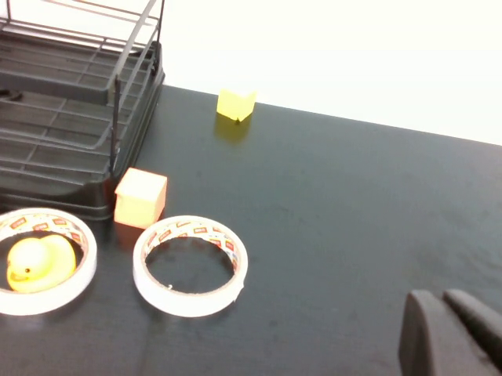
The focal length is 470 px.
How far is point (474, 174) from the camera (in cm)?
60.9
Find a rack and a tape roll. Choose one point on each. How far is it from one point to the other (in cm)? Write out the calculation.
Rack: pixel (79, 92), depth ~ 34.6 cm
Tape roll: pixel (183, 305), depth ~ 36.5 cm
Offset across the image ~ 17.5 cm
Depth offset = 36.5 - 34.6 = 1.9 cm
Total distance = sqrt(offset across the image**2 + depth offset**2) = sqrt(17.5**2 + 1.9**2) = 17.6 cm
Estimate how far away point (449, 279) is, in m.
0.461
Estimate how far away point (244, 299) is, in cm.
39.4
